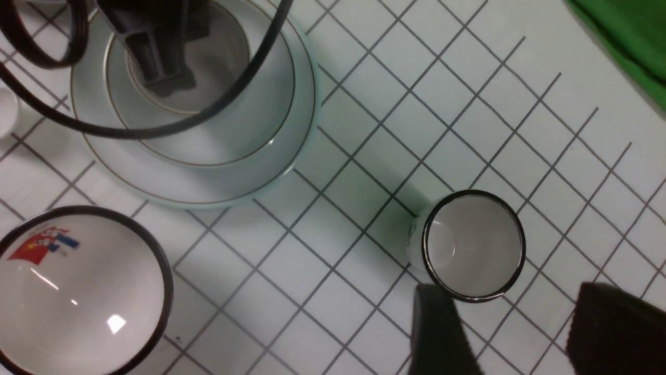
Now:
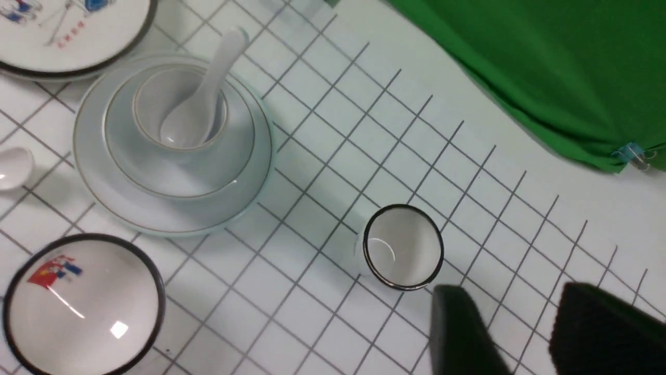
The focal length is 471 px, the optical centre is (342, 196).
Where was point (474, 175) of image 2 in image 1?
[566, 145]
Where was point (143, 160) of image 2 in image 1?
[152, 112]
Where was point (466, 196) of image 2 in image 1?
[553, 171]
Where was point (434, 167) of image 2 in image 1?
[517, 133]
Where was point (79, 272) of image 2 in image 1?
[75, 245]
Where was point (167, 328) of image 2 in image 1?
[178, 314]
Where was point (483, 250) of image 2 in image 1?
[565, 240]
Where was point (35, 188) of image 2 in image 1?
[27, 138]
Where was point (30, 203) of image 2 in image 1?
[21, 155]
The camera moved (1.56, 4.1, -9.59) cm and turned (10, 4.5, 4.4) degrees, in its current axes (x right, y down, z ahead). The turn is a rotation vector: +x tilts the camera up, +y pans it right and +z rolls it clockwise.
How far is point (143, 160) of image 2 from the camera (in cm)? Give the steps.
Match in image 1: (152, 112)
Lens distortion: small
Corrected for the turn = (152, 112) rotated by (-10, -4.5, -4.4) degrees = (107, 210)
Shift in y = 210 − 160 = 50 px
Pixels from centre = 210 − 196 = 14 px
Depth = (focal length × move down − pixels from centre × move ahead) / shift = (471 × 4.1 − 14 × (-9.59)) / 50 = (1931.1 − (-134.26)) / 50 = 2065.36 / 50 = 41.3 cm
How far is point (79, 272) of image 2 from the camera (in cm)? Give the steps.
Match in image 1: (75, 245)
Lens distortion: small
Corrected for the turn = (75, 245) rotated by (-10, -4.5, -4.4) degrees = (20, 359)
Shift in y = 359 − 272 = 87 px
Pixels from centre = 359 − 196 = 163 px
Depth = (focal length × move down − pixels from centre × move ahead) / shift = (471 × 4.1 − 163 × (-9.59)) / 87 = (1931.1 − (-1563.17)) / 87 = 3494.27 / 87 = 40.2 cm
